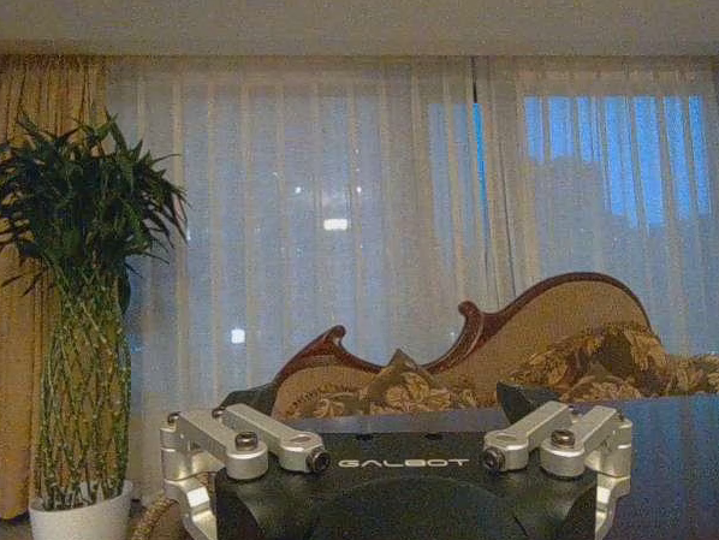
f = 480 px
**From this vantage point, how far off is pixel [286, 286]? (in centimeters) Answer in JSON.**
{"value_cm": 264.2}

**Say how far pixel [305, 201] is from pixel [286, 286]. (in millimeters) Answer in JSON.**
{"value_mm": 491}

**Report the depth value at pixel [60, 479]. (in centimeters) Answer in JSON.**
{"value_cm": 170.6}

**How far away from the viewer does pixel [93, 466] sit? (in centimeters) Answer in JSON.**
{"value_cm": 182.7}

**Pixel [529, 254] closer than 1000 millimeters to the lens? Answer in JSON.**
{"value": false}

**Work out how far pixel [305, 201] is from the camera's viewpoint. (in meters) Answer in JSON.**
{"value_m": 2.678}

